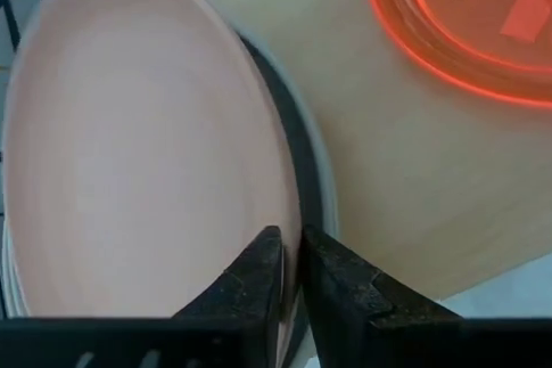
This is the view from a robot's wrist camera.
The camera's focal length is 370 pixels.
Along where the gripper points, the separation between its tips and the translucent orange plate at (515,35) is 2.1 inches.
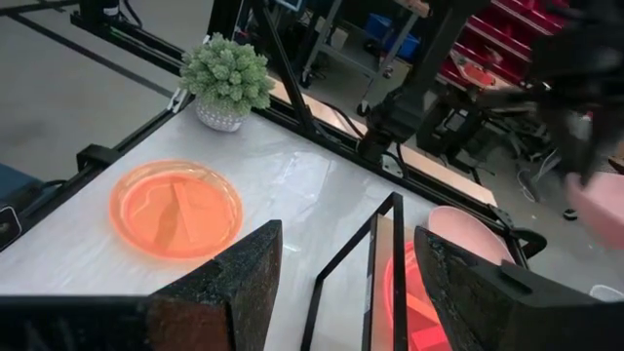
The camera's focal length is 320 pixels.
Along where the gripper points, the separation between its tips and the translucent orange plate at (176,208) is 10.3 inches.
